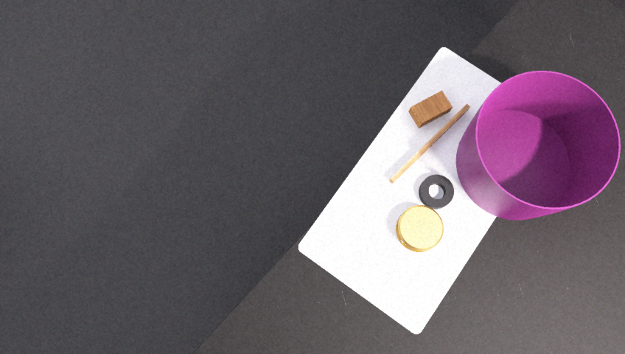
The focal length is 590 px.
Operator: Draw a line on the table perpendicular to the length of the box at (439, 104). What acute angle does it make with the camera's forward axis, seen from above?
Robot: 29 degrees
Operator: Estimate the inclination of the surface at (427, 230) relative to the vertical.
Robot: 90 degrees
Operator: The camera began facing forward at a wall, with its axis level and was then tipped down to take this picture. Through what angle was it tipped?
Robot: 77 degrees
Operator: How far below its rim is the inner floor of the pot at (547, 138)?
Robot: 16.9cm
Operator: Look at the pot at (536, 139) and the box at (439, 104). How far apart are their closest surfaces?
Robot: 4.6cm
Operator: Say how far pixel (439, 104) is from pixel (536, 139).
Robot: 20.3cm
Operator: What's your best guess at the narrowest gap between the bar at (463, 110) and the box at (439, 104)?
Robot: 1.4cm
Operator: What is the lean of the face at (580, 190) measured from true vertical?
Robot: 3 degrees
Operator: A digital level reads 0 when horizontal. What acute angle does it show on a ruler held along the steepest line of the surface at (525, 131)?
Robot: 0 degrees
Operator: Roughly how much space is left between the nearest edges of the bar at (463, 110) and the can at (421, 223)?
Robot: 5.7cm
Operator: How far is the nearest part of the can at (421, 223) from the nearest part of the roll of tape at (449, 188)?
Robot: 0.6cm
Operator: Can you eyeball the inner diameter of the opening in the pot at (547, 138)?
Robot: 23.3cm
